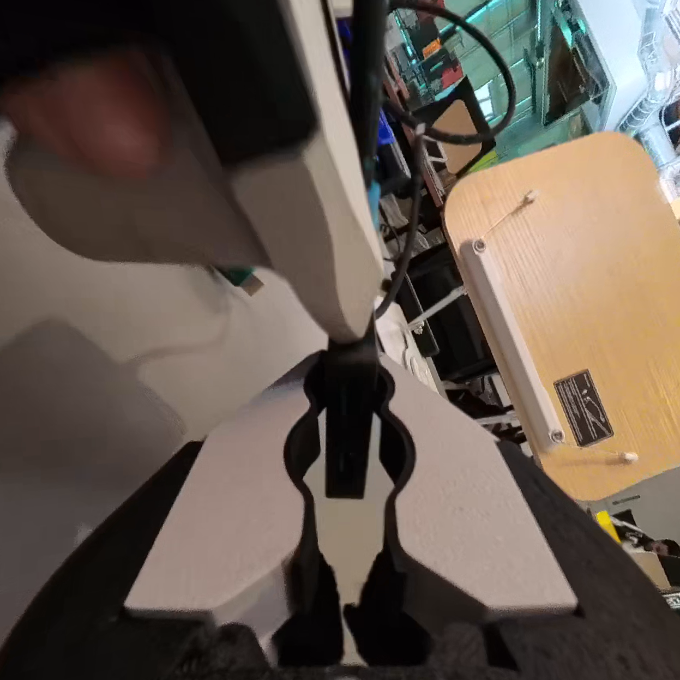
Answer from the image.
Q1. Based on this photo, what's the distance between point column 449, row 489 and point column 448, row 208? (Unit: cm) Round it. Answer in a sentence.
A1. In the real scene, point column 449, row 489 and point column 448, row 208 are separated by 41 cm, point to point.

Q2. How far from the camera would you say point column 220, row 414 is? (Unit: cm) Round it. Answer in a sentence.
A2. The z-distance from the camera to point column 220, row 414 is 22 cm.

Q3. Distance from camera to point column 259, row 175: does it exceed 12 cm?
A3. Nope

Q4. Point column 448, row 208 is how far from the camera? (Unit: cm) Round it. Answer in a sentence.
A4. The distance between the lens and point column 448, row 208 is 45 cm.

